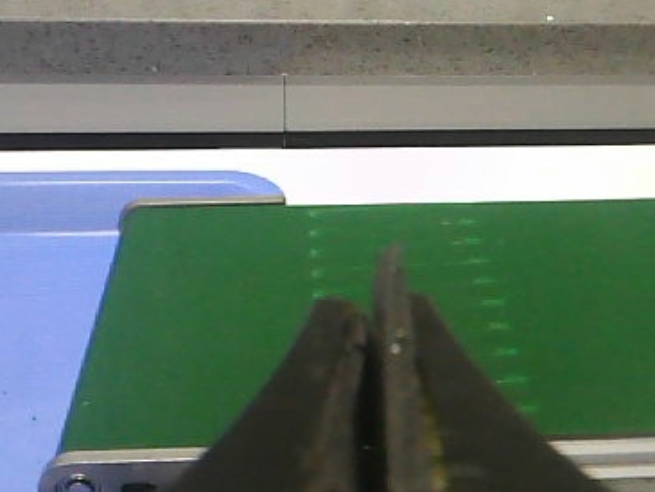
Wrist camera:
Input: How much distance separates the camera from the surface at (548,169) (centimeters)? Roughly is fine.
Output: 59 cm
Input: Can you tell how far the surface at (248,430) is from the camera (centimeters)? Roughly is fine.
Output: 8 cm
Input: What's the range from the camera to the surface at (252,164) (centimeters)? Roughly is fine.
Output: 59 cm
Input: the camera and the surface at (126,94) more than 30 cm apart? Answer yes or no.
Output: yes
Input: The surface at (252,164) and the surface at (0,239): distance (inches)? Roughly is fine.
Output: 6 in
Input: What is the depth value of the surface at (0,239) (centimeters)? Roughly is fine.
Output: 51 cm
